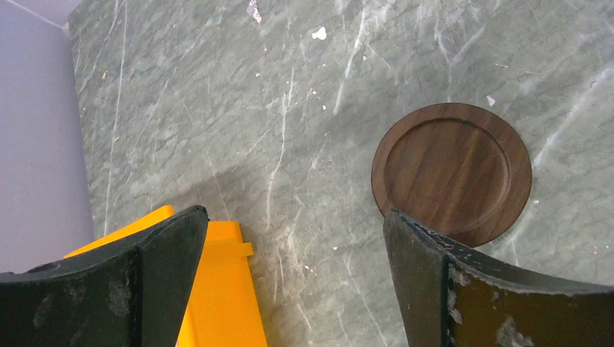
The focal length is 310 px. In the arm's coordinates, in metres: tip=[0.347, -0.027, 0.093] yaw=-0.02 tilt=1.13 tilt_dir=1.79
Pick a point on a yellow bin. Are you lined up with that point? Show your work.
Yellow bin: at (222, 322)
Spot straight below the gripper: (349, 219)
Error right in the picture ≈ -0.072 m
Error up in the picture ≈ -0.066 m
Picture right, in the arm's axes = (cos(yaw), sin(yaw)) = (cos(-0.02), sin(-0.02)) = (1.000, -0.020)
Picture up, in the arm's axes = (-sin(yaw), cos(yaw)) = (0.020, 1.000)
Move = error right × picture right + error up × picture up = -0.072 × (1.000, -0.020) + (-0.066) × (0.020, 1.000) = (-0.073, -0.065) m
New position = tip + move = (0.347, -0.027) + (-0.073, -0.065) = (0.274, -0.092) m
Length of the move = √((-0.073)² + (-0.065)²) = 0.098 m
Lined up (within 0.02 m)? 0.098 ≥ 0.02, so no
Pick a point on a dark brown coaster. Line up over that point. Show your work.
Dark brown coaster: at (452, 176)
Spot straight below the gripper: (349, 219)
Error right in the picture ≈ 0.069 m
Error up in the picture ≈ 0.024 m
Picture right, in the arm's axes = (cos(yaw), sin(yaw)) = (cos(-0.02), sin(-0.02)) = (1.000, -0.020)
Picture up, in the arm's axes = (-sin(yaw), cos(yaw)) = (0.020, 1.000)
Move = error right × picture right + error up × picture up = 0.069 × (1.000, -0.020) + 0.024 × (0.020, 1.000) = (0.069, 0.023) m
New position = tip + move = (0.347, -0.027) + (0.069, 0.023) = (0.416, -0.004) m
Length of the move = √(0.069² + 0.023²) = 0.073 m
Lined up to begin with (within 0.02 m)? 0.073 ≥ 0.02, so no
